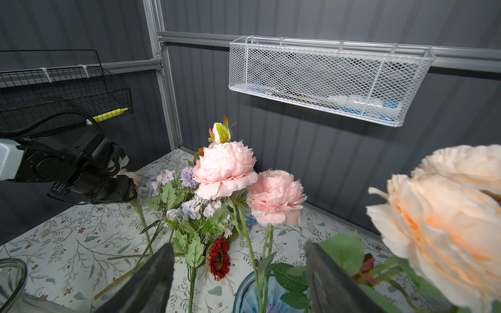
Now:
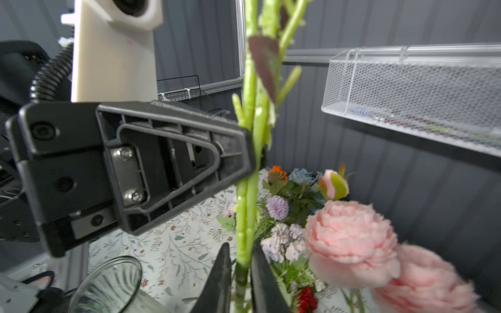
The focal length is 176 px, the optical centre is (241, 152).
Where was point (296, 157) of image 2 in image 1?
hidden
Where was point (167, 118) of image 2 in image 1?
moved
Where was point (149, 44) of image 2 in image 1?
moved
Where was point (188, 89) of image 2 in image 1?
[84, 66]
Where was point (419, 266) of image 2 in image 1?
[272, 177]
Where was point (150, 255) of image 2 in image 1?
[49, 267]
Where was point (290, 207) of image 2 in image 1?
hidden
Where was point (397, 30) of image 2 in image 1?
[277, 24]
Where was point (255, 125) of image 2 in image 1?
moved
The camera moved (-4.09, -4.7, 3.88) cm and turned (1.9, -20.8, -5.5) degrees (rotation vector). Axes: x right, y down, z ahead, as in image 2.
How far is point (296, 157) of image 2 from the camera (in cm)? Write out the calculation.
In image 1: hidden, so can't triangulate
Depth by eye ≈ 73.0 cm
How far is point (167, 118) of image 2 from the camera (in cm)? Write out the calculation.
In image 1: it moved, so can't triangulate
Depth by eye ≈ 7.2 cm
